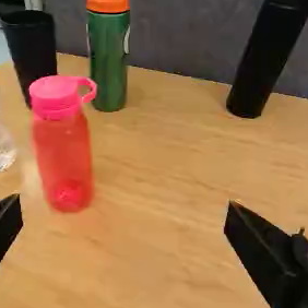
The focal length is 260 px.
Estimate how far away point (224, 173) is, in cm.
41.8
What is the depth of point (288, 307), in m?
0.113
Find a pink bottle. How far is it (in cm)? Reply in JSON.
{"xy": [61, 148], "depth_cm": 28.5}
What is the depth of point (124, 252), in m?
0.317
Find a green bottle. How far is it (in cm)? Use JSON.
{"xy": [108, 66], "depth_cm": 47.1}
